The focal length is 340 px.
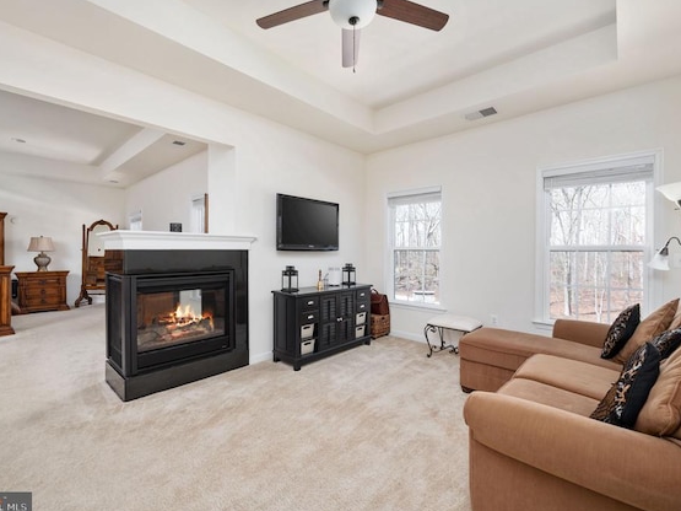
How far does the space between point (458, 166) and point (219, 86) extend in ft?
9.38

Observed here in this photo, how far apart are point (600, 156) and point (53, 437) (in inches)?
197

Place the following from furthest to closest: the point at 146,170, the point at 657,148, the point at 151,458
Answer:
1. the point at 146,170
2. the point at 657,148
3. the point at 151,458

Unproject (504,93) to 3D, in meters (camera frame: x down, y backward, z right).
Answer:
(-1.57, -3.30, 1.60)

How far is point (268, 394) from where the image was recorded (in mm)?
2921

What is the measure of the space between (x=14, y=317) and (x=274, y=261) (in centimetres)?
542

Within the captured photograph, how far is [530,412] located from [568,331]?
6.67ft

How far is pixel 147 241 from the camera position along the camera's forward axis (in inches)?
116

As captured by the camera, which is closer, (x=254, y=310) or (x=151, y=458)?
(x=151, y=458)

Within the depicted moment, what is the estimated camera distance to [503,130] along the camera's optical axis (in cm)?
387

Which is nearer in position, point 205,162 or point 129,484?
point 129,484

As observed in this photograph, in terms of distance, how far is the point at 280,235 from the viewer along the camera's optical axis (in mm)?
3926

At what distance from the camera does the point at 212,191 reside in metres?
3.90

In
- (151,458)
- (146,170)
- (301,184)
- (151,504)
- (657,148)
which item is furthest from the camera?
(146,170)

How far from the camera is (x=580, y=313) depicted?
11.4ft

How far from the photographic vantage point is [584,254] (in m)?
3.46

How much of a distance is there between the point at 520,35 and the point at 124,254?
3837 millimetres

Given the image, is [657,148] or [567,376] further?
[657,148]

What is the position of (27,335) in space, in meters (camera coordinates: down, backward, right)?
(1.13, -4.72, -4.39)

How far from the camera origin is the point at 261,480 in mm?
1838

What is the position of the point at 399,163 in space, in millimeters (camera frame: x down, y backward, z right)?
(-1302, -4832, 837)

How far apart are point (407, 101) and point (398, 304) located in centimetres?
266

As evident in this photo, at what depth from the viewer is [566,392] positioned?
1.88 metres
